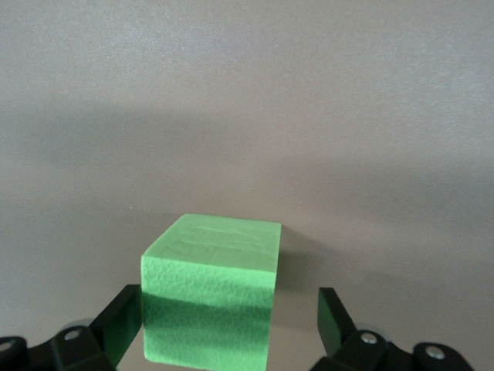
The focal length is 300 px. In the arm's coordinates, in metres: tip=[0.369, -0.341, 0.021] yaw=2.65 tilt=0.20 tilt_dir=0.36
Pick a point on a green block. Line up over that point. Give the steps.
Green block: at (212, 297)
Spot straight below the gripper: (230, 302)
Gap right in the image ≈ -0.002 m
Gap up in the image ≈ 0.022 m
Image right, in the arm's axes = (cos(yaw), sin(yaw)) = (cos(2.65), sin(2.65)) = (-0.882, 0.472)
Image up, in the arm's axes = (-sin(yaw), cos(yaw)) = (-0.472, -0.882)
Move = gap right * image right + gap up * image up = -0.002 * (-0.882, 0.472) + 0.022 * (-0.472, -0.882) = (-0.009, -0.020) m
New position = tip + move = (0.369, -0.341) + (-0.009, -0.020) = (0.360, -0.361) m
Distance to move = sqrt((-0.009)^2 + (-0.020)^2) = 0.022 m
Already lined up (within 0.02 m)? 0.022 >= 0.02, so no
